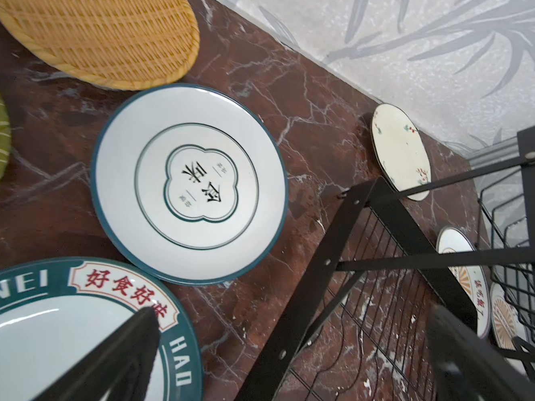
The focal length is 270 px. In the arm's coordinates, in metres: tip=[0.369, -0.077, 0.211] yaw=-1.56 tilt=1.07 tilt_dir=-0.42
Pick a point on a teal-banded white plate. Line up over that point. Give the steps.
Teal-banded white plate: at (190, 181)
Spot straight below the gripper: (154, 314)
Gap right in the image: about 0.009 m
Gap up in the image: about 0.118 m
Image right, in the arm's axes = (cos(yaw), sin(yaw)) = (cos(-1.56), sin(-1.56)) = (0.011, -1.000)
Image up, in the arm's axes = (-sin(yaw), cos(yaw)) = (1.000, 0.011)
Move = gap right * image right + gap up * image up = 0.009 * (0.011, -1.000) + 0.118 * (1.000, 0.011) = (0.118, -0.008) m
Goal = tip + move = (0.369, -0.077) + (0.118, -0.008) = (0.487, -0.085) m
Distance to move = sqrt(0.118^2 + (-0.008)^2) = 0.118 m
Lined up before the move (within 0.02 m)? 0.118 >= 0.02, so no
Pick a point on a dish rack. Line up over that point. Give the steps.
Dish rack: at (345, 352)
Spot straight below the gripper: (154, 314)
Gap right in the image: about 0.236 m
Gap up in the image: about -0.044 m
Image right, in the arm's axes = (cos(yaw), sin(yaw)) = (cos(-1.56), sin(-1.56)) = (0.011, -1.000)
Image up, in the arm's axes = (-sin(yaw), cos(yaw)) = (1.000, 0.011)
Move = gap right * image right + gap up * image up = 0.236 * (0.011, -1.000) + (-0.044) * (1.000, 0.011) = (-0.041, -0.236) m
Goal = tip + move = (0.369, -0.077) + (-0.041, -0.236) = (0.328, -0.313) m
Distance to move = sqrt((-0.041)^2 + (-0.236)^2) = 0.240 m
Lined up before the move (within 0.02 m)? 0.240 >= 0.02, so no
